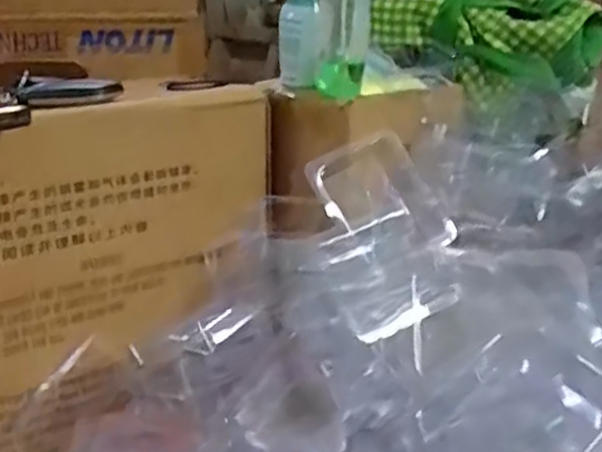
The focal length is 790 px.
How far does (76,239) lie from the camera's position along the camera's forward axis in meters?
0.513

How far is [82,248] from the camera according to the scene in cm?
51.6

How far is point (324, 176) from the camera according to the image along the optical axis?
544 millimetres

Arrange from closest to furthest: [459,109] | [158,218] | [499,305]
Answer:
1. [499,305]
2. [158,218]
3. [459,109]

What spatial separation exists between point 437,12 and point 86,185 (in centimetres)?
32.9

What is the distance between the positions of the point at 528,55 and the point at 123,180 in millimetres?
326

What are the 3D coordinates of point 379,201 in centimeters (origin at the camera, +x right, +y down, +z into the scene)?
(5.1, -1.6, 51.9)

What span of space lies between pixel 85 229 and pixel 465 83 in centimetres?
31.9

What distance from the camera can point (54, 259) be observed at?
1.656 feet

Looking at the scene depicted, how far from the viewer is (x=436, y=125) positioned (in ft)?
1.931

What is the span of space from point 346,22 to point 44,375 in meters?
0.335

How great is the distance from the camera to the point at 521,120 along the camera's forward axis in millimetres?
562

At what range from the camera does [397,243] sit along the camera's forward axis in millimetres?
503

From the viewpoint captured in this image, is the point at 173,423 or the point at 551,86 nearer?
the point at 173,423

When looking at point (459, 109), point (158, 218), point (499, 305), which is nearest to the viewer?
point (499, 305)

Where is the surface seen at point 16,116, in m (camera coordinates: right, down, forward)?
(-0.162, -0.062, 0.437)

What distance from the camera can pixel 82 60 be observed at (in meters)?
0.737

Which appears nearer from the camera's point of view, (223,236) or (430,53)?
(223,236)

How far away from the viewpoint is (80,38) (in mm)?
730

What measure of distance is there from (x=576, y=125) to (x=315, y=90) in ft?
0.665

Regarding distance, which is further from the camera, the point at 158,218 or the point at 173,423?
the point at 158,218

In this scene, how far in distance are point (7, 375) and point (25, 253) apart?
8.4 centimetres

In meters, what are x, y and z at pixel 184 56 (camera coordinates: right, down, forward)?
(-0.116, -0.169, 0.776)
